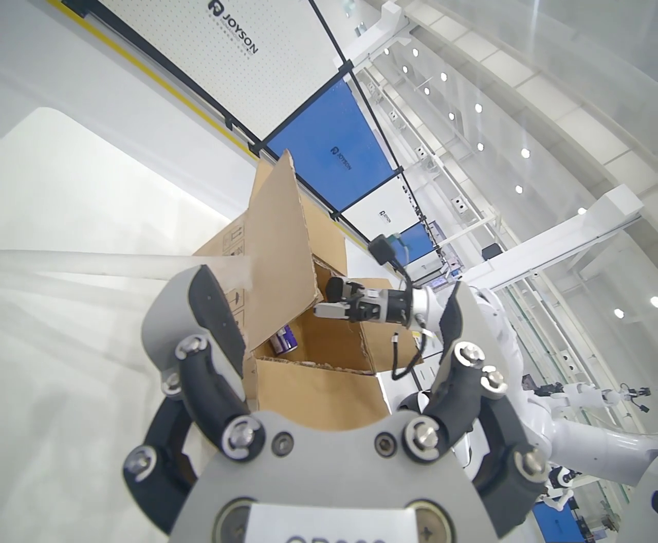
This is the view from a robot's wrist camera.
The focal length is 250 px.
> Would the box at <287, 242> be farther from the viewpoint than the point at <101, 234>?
no
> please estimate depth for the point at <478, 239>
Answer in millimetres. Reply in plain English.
In this image, the depth of the point at <478, 239> is roughly 5733 millimetres.
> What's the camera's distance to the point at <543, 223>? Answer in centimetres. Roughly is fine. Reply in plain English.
The point at <543, 223> is at a depth of 514 centimetres.
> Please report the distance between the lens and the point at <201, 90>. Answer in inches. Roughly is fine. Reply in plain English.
The point at <201, 90> is at a depth of 71 inches.
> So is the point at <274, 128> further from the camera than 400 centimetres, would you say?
no
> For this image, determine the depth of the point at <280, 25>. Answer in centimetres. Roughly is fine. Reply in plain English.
Measured from the camera, the point at <280, 25> is 159 centimetres away.
